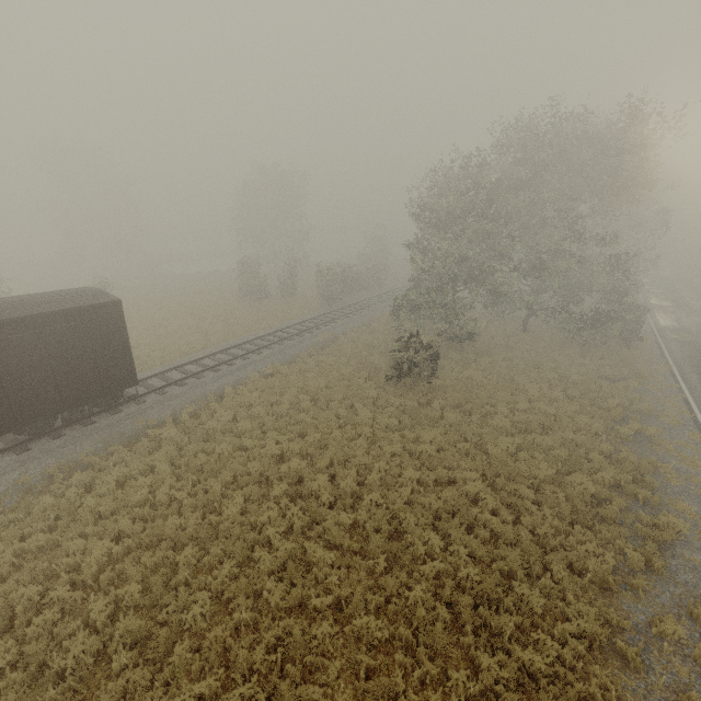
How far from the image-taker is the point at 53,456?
1234 centimetres

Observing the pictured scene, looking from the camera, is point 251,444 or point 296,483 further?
point 251,444

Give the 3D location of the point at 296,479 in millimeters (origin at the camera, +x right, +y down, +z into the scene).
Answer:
(-1865, 4426, 12055)

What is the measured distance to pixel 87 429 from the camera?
13633 mm

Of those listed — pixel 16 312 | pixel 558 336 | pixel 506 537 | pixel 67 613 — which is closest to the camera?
pixel 67 613

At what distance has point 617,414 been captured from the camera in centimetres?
1598

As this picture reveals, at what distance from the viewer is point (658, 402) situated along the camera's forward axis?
17828 millimetres

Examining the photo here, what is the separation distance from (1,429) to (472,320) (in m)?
22.1

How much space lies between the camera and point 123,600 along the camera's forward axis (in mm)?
8344

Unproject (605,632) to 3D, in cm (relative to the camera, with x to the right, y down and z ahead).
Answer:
(548, 607, 754)

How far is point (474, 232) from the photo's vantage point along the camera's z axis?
21047 mm

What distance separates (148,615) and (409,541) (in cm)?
659

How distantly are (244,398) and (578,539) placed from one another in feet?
44.4

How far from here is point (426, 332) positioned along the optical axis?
27.8 metres

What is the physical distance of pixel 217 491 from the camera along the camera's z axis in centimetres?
1127

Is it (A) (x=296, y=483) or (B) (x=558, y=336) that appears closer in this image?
(A) (x=296, y=483)

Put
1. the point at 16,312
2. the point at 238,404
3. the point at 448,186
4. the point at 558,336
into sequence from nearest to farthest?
1. the point at 16,312
2. the point at 238,404
3. the point at 448,186
4. the point at 558,336

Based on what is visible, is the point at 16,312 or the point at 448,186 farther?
the point at 448,186

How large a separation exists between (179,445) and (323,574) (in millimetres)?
7389

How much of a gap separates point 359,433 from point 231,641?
8095 mm
